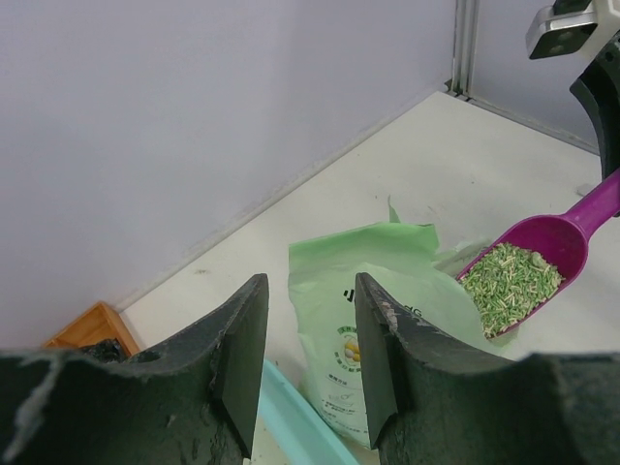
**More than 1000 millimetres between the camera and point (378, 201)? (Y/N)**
N

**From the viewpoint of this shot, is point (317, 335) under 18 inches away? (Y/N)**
Y

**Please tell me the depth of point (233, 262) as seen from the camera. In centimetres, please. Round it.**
68

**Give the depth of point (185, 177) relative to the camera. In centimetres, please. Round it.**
61

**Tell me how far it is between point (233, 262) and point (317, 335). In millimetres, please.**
366

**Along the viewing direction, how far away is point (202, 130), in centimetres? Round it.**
58

